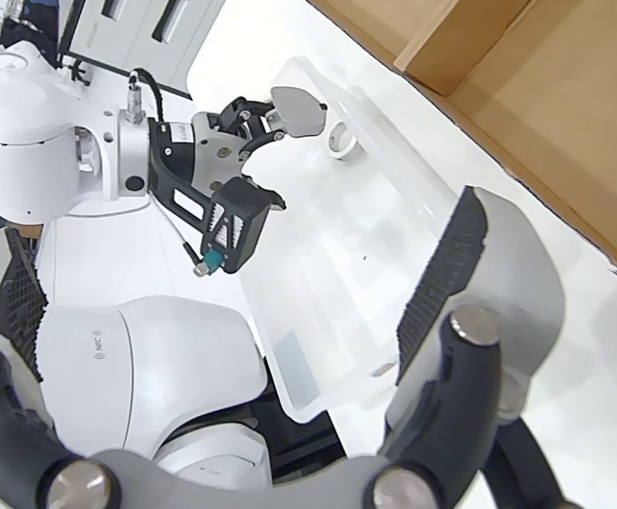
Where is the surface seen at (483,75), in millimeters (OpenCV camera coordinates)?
(150, -155, 379)

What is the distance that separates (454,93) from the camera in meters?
0.396

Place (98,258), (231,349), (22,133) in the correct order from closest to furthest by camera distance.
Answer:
(22,133) < (231,349) < (98,258)

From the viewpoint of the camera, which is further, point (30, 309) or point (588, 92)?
point (588, 92)

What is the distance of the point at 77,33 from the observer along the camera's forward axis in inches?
33.40

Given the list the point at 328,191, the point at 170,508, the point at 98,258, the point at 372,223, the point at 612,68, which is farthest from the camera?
the point at 98,258

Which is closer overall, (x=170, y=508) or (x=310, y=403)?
(x=170, y=508)

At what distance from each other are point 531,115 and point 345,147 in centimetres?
18.3

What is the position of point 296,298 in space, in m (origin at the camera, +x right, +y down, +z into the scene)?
(-0.021, 0.049, 0.491)

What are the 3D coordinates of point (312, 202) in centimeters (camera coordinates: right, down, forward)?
(-0.2, -6.1, 52.6)

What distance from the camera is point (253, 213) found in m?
0.281

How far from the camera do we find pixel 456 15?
33.6 centimetres

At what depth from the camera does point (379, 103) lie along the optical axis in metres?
0.464

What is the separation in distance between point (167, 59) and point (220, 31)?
0.293 metres

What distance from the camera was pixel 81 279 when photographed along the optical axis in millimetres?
3500

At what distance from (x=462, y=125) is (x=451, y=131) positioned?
58mm

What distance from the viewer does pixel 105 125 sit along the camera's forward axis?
11.92 inches

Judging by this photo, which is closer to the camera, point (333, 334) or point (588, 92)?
point (588, 92)

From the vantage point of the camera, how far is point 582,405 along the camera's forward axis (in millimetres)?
311

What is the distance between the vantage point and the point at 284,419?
24.40 inches

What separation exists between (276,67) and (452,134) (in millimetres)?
335

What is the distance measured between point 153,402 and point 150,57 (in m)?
0.834
